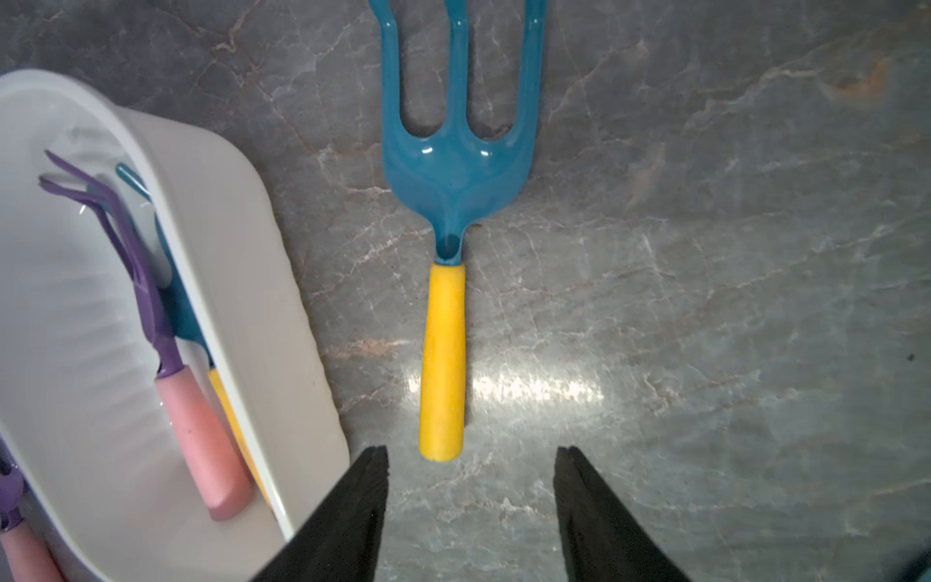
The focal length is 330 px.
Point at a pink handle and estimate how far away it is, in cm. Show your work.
Pixel: (208, 449)
Edges: (174, 374), (237, 513)
Apparent size = √((237 - 174)² + (513 - 374)²) = 153 px
True size ≈ 9.5 cm
Depth = focal length × true size / apparent size = 330 × 9.5 / 153 = 20.5 cm
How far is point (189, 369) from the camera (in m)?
0.201
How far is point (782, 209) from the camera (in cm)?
13.6
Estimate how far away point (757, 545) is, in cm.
17.7
